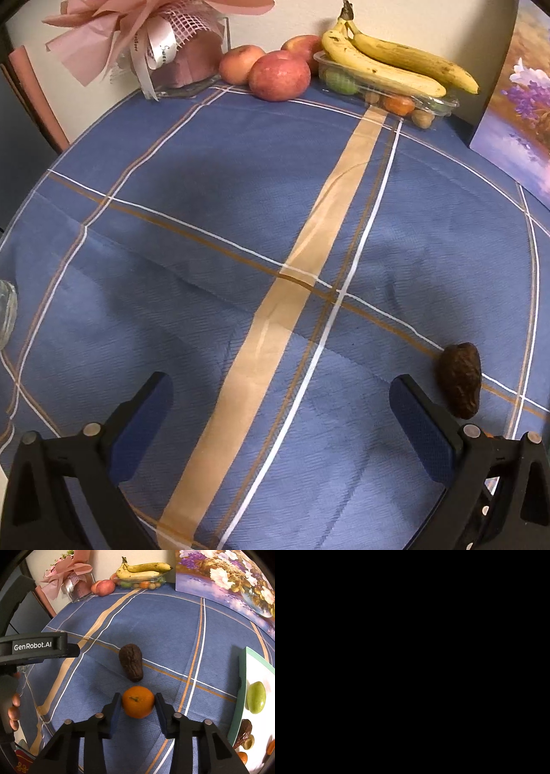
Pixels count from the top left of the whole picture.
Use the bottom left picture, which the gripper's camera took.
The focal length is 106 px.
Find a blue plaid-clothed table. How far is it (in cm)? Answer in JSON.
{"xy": [163, 622], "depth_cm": 19.5}
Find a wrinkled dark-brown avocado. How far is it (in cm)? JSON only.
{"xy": [131, 664], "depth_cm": 14.1}
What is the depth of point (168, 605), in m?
0.22
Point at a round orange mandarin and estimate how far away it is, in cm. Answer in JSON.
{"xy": [137, 702], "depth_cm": 10.8}
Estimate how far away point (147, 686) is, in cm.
14.4
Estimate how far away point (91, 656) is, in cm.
18.7
